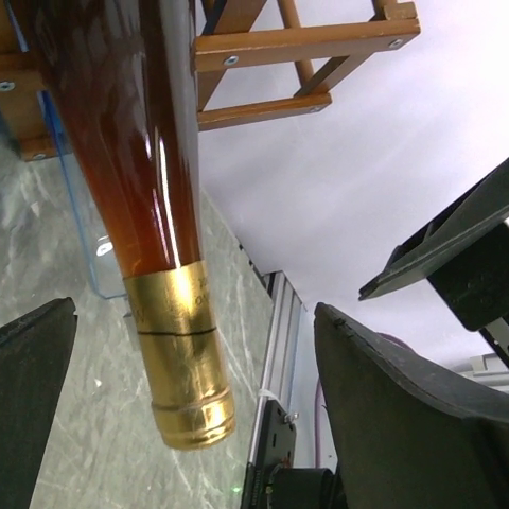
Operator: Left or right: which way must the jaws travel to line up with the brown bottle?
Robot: left
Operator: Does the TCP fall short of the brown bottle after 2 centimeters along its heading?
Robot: Yep.
